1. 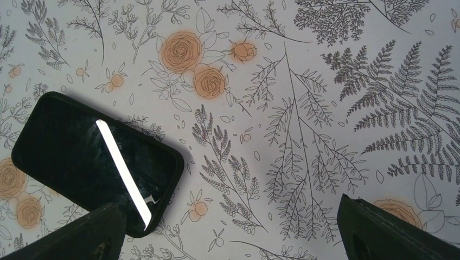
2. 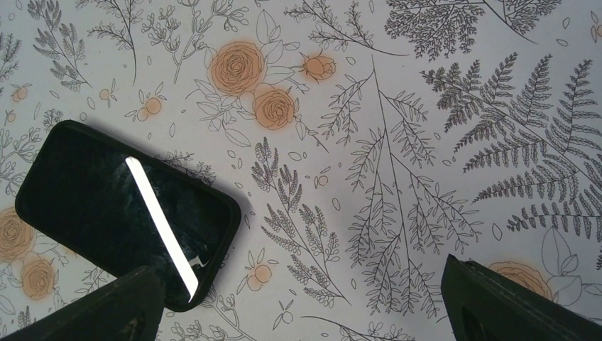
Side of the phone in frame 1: left.
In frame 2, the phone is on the left.
